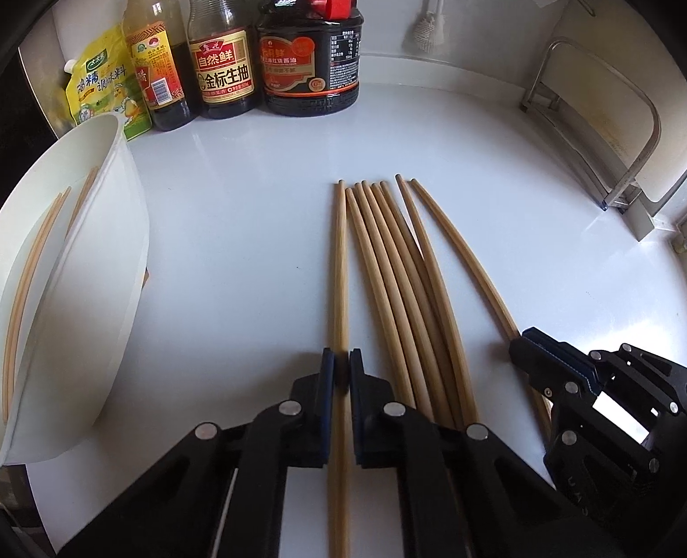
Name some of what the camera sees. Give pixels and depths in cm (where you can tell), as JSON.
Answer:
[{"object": "white tilted container", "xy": [100, 267]}, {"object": "metal rack", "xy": [604, 140]}, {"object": "yellow seasoning pouch", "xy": [100, 86]}, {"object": "brush", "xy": [425, 34]}, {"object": "white counter", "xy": [236, 267], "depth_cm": 14.9}]

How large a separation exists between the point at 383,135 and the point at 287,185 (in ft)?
0.345

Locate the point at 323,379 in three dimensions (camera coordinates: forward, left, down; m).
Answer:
(0.092, 0.007, 0.037)

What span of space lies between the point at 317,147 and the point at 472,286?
0.160 meters

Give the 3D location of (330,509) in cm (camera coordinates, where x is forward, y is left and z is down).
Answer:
(9.2, 0.6, 10.9)

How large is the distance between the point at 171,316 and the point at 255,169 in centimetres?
12.5

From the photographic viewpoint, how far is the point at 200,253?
0.503 feet

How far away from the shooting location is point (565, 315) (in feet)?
0.469

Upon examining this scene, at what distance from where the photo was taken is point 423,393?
116 mm

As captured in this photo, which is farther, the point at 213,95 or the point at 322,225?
the point at 213,95

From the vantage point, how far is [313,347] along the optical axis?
0.131 m

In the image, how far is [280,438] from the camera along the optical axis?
62mm

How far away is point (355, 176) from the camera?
187mm

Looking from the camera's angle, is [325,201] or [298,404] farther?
[325,201]

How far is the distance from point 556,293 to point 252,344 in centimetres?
20.5

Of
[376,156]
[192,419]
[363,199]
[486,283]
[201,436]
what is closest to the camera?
[201,436]

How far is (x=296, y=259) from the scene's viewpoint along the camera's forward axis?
15.3cm

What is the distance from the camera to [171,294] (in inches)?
5.49
